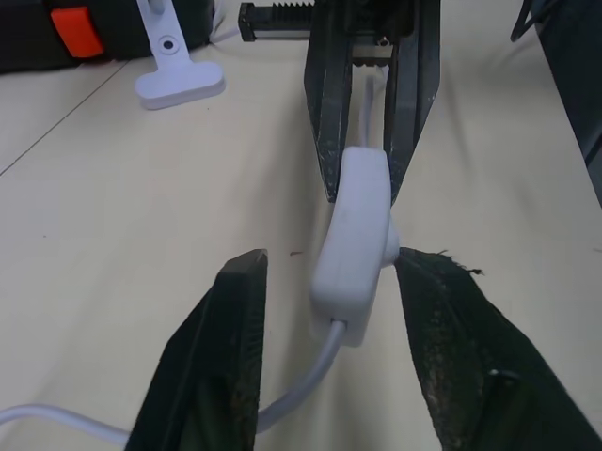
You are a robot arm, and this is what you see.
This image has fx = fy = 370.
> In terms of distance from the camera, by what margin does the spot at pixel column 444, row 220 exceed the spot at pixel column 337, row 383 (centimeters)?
Estimated 5.0 cm.
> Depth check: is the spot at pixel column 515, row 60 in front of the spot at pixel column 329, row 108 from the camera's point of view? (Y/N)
N
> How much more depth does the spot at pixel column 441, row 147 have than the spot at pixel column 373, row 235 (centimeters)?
Around 15.4 cm deeper.
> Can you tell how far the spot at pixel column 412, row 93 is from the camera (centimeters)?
11.5 cm, roughly.
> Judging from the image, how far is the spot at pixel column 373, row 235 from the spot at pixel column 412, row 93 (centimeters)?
Close to 5.4 cm.
